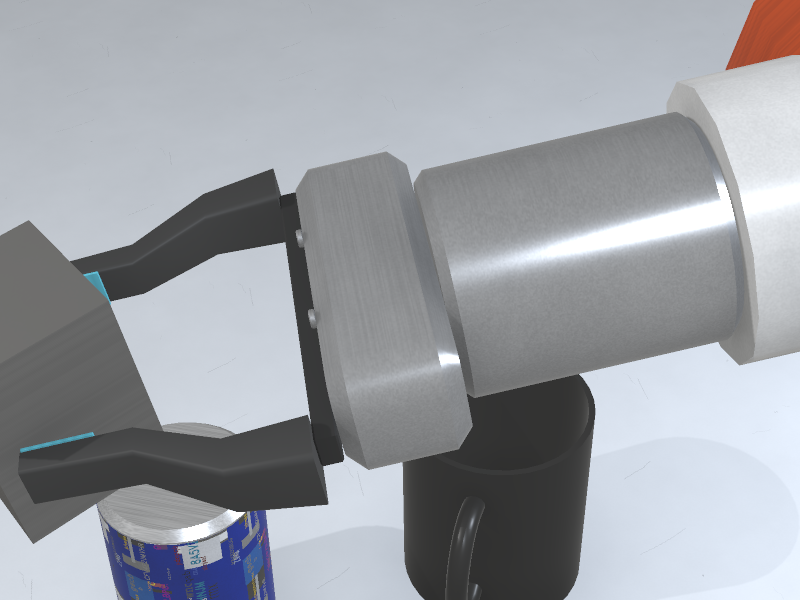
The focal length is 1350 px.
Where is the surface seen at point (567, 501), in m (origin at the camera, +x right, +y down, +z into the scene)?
(0.078, 0.094, 0.633)

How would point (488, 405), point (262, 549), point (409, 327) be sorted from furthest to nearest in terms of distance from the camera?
point (488, 405)
point (262, 549)
point (409, 327)

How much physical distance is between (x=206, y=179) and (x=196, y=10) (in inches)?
10.68

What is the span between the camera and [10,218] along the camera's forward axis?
950mm

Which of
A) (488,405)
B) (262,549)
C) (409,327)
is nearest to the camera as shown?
(409,327)

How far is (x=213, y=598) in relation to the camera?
0.60 m

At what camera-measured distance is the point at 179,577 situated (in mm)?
591

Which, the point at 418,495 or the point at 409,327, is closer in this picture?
the point at 409,327

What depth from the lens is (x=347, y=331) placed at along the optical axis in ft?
1.10

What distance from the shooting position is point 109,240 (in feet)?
3.05

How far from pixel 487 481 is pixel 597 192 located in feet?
0.94

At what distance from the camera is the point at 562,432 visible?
0.68 meters

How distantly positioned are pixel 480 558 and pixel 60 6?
76.2 cm

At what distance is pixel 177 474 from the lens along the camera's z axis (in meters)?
0.33

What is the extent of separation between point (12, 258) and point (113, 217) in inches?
23.50

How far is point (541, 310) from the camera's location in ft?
1.12

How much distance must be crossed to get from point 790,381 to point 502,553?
26.1 centimetres

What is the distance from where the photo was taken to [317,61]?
3.675 feet

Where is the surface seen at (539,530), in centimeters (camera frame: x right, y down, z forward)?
(6.5, 10.8, 63.2)

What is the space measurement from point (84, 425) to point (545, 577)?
35.3 centimetres

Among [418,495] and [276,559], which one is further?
[276,559]

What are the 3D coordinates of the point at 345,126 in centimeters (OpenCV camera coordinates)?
(-4.2, -13.3, 104.0)
